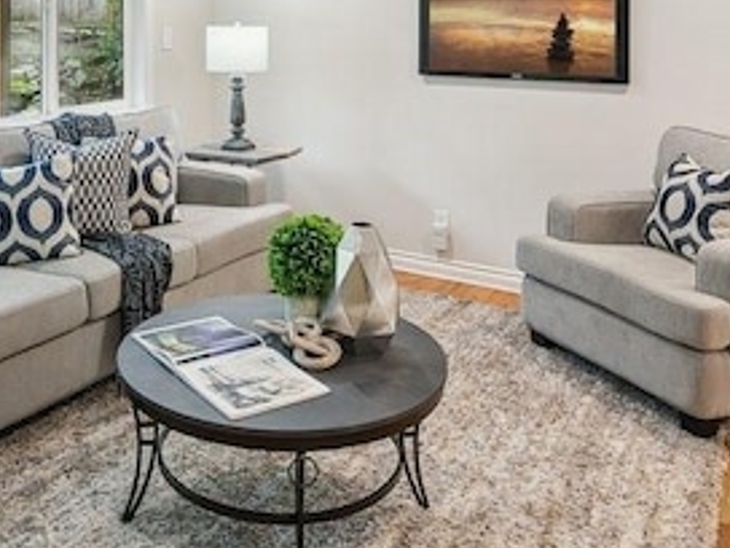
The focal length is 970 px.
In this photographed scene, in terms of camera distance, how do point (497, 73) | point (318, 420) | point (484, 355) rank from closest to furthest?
point (318, 420) < point (484, 355) < point (497, 73)

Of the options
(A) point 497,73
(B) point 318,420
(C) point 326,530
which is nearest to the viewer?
(B) point 318,420

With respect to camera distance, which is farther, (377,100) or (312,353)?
(377,100)

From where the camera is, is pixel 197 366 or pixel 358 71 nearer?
pixel 197 366

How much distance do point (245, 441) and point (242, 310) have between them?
2.81 ft

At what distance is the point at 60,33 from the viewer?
4853mm

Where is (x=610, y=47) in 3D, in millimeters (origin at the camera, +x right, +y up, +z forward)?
(1153, 1083, 4774)

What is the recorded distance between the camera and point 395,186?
5.50 metres

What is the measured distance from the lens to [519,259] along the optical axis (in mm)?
4264

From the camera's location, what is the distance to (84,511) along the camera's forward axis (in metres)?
2.72

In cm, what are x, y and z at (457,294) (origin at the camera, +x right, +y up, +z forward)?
(47, -10, 516)

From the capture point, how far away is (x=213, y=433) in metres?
2.23

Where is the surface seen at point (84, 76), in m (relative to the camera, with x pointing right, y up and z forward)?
(-1.51, 1.06, 5.07)

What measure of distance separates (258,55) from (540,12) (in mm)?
1488

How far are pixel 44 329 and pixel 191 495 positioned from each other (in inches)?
39.3

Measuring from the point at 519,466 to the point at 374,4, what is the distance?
307cm

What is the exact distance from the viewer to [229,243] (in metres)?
4.25

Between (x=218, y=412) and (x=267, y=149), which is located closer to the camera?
(x=218, y=412)

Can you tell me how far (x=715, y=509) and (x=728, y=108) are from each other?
2231 millimetres

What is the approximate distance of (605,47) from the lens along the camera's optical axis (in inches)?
188

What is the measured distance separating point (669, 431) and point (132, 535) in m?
1.92

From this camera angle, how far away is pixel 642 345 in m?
3.61

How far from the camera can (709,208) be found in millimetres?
3895
